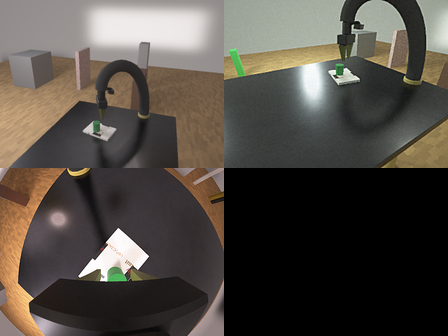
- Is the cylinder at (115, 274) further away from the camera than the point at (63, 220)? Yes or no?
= No.
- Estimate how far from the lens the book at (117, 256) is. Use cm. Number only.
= 26.0
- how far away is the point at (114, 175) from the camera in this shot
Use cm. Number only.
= 24.2
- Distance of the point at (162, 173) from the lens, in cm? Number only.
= 24.7
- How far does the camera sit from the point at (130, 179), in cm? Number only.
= 24.7
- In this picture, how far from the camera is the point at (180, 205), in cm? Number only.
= 26.7
